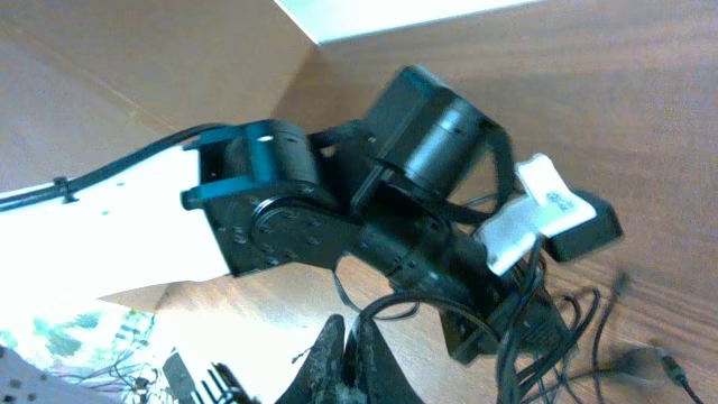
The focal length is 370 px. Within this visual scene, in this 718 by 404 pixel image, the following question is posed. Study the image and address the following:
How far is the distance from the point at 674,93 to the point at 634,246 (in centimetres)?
17.4

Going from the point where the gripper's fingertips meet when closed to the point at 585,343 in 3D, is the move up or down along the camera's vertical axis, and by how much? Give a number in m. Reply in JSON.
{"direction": "down", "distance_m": 0.093}

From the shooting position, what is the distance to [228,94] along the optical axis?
0.899 metres

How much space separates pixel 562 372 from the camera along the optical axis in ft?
1.046

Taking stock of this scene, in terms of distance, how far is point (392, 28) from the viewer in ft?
2.618

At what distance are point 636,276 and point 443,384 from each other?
21.0 centimetres

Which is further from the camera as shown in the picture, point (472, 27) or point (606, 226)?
point (472, 27)

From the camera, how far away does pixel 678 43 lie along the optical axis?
15.54 inches

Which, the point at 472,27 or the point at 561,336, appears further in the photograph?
the point at 472,27

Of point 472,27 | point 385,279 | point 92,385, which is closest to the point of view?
point 385,279

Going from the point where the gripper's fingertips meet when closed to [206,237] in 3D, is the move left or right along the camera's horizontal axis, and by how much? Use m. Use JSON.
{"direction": "left", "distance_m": 0.071}

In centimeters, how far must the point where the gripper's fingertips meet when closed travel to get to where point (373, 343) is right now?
2.1

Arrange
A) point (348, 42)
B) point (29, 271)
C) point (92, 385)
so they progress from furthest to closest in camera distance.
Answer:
point (92, 385)
point (348, 42)
point (29, 271)

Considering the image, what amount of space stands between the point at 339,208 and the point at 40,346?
2.680 metres

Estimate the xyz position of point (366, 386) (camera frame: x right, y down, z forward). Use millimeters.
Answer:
(2, 31, 61)

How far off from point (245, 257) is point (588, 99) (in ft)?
1.438

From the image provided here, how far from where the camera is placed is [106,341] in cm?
223.1

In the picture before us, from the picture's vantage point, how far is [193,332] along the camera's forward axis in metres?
0.724

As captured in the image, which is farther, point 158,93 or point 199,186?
point 158,93

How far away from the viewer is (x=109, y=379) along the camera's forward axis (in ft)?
7.081

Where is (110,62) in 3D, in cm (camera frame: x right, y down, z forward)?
(-50.5, -28.5, 74.2)

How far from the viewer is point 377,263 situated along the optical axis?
22.4 cm

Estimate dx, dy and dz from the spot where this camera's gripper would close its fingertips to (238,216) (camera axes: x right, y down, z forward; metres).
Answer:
(-0.055, -0.028, 0.076)

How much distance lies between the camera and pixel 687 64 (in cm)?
37.8

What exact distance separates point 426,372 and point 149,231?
13.26 inches

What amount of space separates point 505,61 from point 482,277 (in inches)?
16.90

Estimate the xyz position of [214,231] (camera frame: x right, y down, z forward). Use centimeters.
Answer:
(-6.7, 1.5, 17.3)
